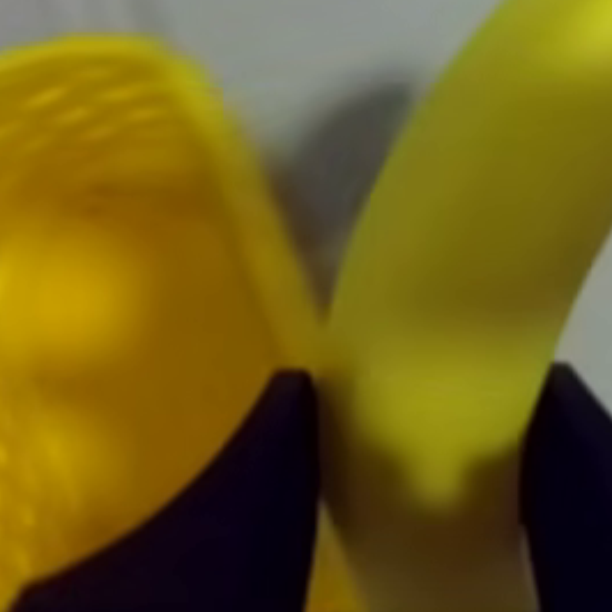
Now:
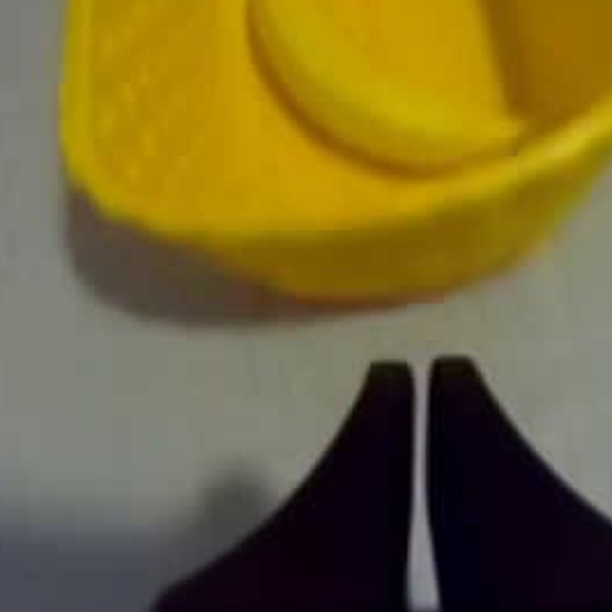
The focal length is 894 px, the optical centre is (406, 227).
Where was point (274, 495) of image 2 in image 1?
out of view
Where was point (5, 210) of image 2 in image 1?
out of view
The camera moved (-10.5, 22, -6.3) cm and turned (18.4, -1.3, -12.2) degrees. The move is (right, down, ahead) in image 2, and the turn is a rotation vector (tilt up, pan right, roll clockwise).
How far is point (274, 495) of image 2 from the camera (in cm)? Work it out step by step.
Same point in image 1: out of view, so can't triangulate
Estimated depth ≈ 32.2 cm
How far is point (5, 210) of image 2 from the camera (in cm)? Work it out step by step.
Same point in image 1: out of view, so can't triangulate
Estimated depth ≈ 38.8 cm
